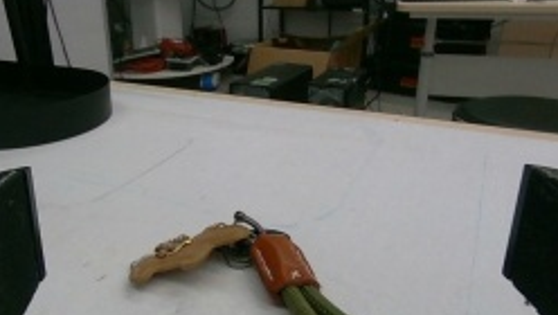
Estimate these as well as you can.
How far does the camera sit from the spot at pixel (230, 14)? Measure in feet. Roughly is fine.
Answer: 12 feet
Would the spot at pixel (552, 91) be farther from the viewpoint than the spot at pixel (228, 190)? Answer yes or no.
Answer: Yes
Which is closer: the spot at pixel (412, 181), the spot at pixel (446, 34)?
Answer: The spot at pixel (412, 181)
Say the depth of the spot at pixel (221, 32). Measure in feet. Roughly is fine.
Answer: 12 feet
